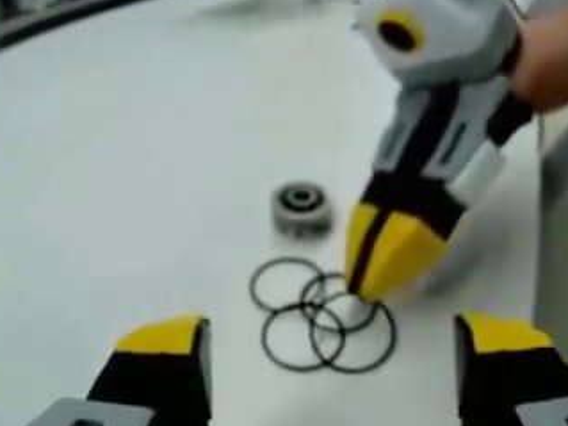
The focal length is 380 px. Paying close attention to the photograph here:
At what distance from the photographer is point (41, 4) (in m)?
1.678

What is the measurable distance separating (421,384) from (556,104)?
0.184 meters

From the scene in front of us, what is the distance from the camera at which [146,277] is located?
9.11 inches

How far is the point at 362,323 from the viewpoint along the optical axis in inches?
7.89

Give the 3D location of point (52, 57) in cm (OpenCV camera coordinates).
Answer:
(-50.9, -30.0, 65.4)

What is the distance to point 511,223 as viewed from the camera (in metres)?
0.249

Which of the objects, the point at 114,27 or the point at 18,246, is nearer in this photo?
the point at 18,246

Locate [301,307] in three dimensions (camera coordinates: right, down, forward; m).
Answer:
(0.009, 0.054, 0.213)

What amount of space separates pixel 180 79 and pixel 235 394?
437 millimetres

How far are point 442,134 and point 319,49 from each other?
0.444 meters

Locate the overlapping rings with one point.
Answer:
(328,316)

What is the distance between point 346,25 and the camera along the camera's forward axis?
2.314ft

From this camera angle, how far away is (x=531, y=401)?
0.198ft

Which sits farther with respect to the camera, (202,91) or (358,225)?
(202,91)

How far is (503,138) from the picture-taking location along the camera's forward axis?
168 millimetres

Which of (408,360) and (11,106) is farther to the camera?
(11,106)

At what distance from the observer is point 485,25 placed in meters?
0.148

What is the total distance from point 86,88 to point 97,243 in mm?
352
